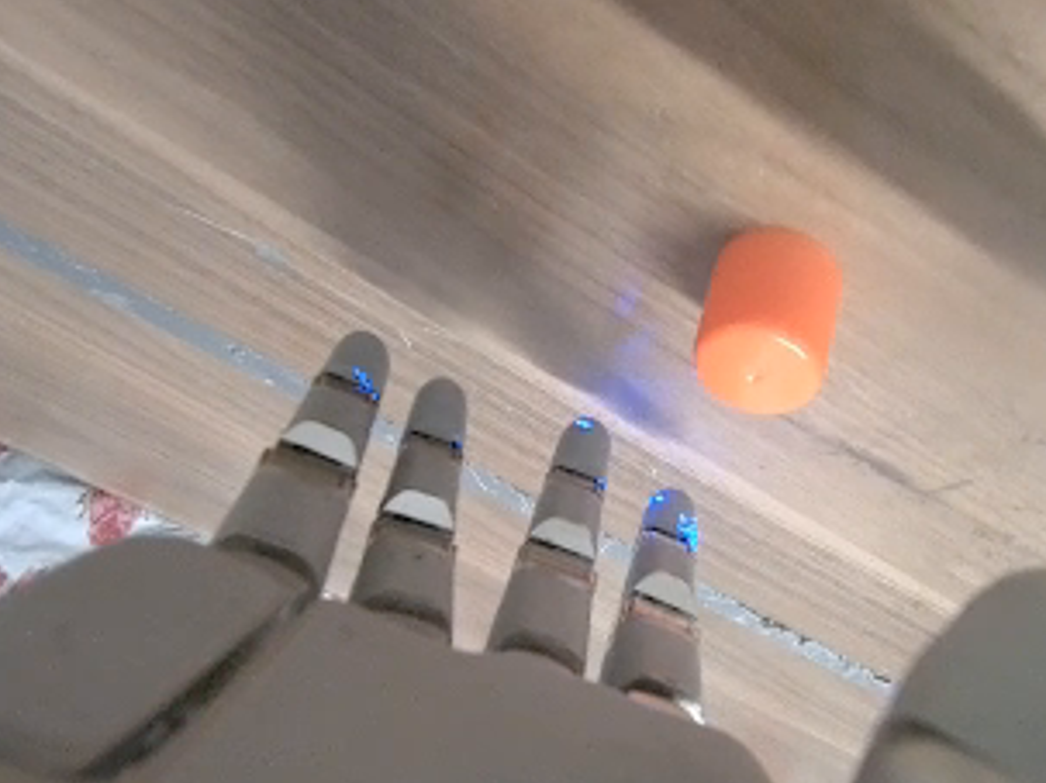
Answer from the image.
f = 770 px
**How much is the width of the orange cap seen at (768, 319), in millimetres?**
Approximately 25 mm.

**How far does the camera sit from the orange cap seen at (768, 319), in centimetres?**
Approximately 14.3 cm.

